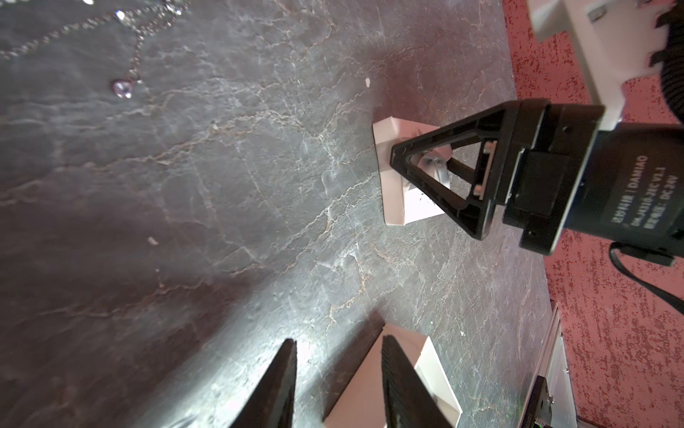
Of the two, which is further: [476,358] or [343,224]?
[476,358]

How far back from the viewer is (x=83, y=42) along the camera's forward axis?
0.088 meters

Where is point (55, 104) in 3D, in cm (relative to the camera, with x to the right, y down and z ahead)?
(-9.7, -3.4, 8.2)

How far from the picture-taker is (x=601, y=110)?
10.1cm

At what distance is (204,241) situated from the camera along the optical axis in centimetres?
10.7

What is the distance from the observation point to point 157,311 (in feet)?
0.311

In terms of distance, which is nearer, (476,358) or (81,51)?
(81,51)

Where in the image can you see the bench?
(221,186)

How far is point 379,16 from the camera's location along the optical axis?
0.206 m

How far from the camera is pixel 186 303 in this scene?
0.101 meters

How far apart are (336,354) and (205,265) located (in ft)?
0.305

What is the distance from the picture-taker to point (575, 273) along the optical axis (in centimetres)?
51.1

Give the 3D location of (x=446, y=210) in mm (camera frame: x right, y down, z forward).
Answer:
(64, -1, 144)

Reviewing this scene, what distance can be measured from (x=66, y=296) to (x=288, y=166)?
9.9 centimetres

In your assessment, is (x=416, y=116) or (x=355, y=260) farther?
(x=416, y=116)

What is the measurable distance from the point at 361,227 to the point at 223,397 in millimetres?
115

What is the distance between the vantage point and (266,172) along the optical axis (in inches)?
5.08

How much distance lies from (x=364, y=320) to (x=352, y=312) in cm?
1.3
